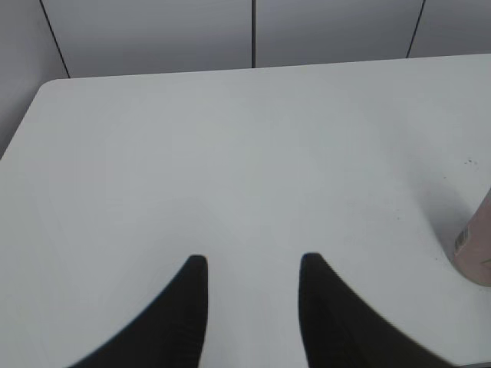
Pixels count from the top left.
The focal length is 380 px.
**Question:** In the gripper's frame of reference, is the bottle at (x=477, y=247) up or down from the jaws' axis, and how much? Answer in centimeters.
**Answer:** 12.6 cm down

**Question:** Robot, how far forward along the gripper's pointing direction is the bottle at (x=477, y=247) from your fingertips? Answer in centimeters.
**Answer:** About 22.1 cm

